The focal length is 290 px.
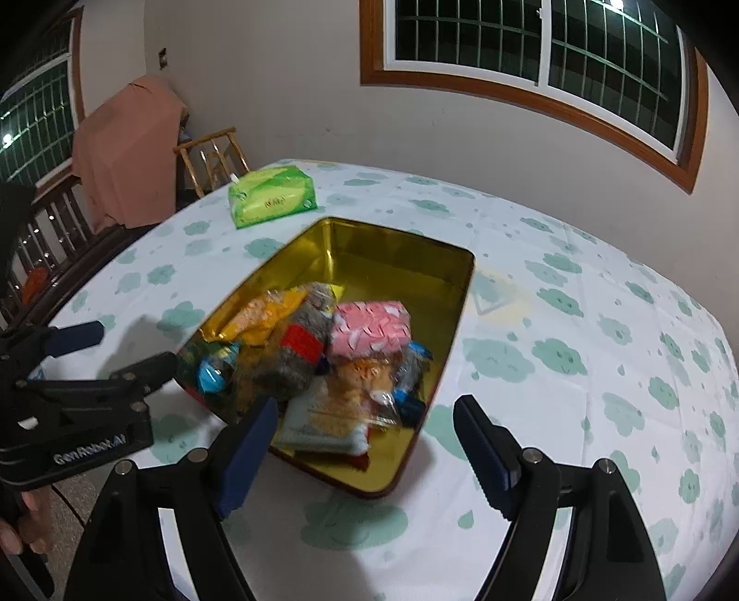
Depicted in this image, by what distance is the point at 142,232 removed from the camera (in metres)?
1.561

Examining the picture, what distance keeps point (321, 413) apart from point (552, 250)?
1.346ft

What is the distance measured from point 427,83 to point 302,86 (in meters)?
0.635

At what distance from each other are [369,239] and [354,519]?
0.265m

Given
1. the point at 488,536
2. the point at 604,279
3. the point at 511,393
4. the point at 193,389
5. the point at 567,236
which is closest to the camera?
the point at 488,536

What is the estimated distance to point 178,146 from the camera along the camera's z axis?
43.96 inches

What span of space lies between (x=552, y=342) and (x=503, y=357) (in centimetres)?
6.7

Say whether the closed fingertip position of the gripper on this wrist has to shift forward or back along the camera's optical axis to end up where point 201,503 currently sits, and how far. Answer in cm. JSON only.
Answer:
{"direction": "back", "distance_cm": 7.8}

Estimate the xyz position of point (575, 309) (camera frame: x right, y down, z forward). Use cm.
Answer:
(25.7, -1.2, 27.5)

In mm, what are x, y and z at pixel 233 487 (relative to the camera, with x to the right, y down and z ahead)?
(-38, 49, 65)

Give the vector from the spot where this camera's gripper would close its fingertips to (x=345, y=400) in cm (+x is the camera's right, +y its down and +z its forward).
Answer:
(-1.3, 1.4, 4.2)

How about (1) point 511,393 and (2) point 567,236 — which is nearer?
(1) point 511,393

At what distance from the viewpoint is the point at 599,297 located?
292 mm

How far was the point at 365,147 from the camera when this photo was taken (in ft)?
3.760

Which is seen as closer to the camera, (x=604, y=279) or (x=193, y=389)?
(x=193, y=389)

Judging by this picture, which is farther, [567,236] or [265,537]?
[567,236]

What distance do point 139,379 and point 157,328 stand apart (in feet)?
0.643

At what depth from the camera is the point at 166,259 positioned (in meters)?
0.355

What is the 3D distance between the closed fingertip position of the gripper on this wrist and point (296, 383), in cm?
5.6

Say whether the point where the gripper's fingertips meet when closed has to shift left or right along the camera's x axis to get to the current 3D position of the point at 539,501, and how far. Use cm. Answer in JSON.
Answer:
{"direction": "right", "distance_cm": 4.4}

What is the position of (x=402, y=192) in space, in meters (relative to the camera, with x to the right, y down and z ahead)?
(0.069, -0.230, 0.475)

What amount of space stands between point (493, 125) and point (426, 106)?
0.926 ft

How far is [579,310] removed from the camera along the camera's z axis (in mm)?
273

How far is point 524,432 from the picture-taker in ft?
0.602

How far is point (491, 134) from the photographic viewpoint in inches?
33.81

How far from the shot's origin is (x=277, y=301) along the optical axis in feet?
0.730

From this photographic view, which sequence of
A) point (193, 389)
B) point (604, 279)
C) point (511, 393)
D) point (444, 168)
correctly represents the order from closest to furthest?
point (193, 389) < point (511, 393) < point (604, 279) < point (444, 168)
